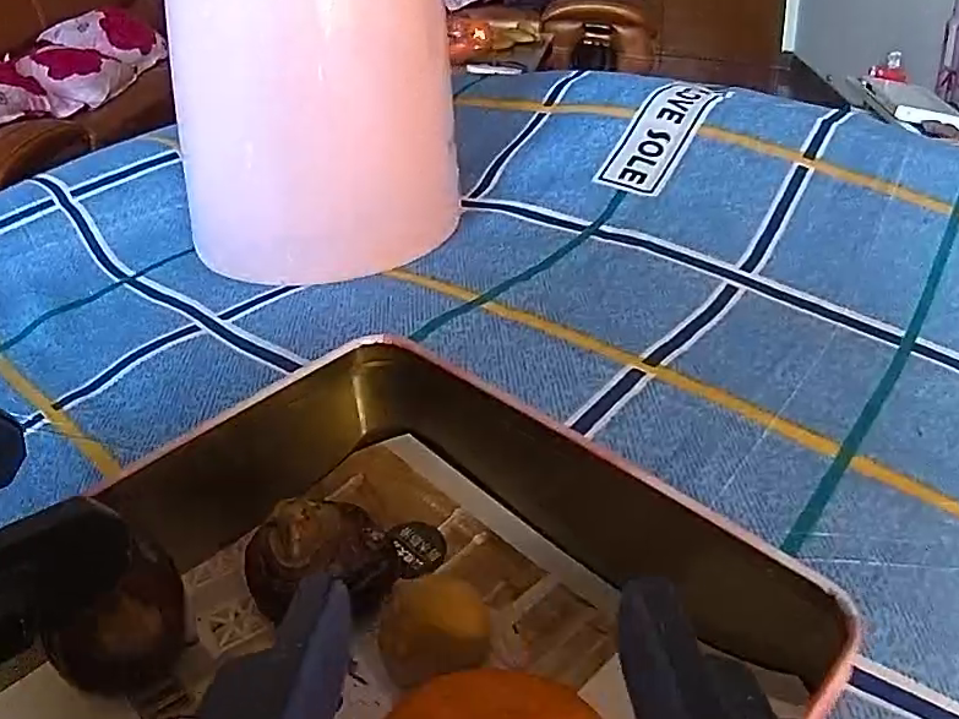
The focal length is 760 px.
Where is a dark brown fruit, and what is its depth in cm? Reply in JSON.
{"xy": [115, 628], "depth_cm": 15.2}
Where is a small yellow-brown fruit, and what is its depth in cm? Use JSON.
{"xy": [432, 624], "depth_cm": 17.0}
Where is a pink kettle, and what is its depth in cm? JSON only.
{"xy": [312, 47], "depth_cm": 27.1}
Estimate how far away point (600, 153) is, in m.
0.37
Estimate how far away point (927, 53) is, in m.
2.13
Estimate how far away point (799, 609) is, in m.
0.14
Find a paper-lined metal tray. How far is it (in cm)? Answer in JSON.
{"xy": [714, 537], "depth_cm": 15.1}
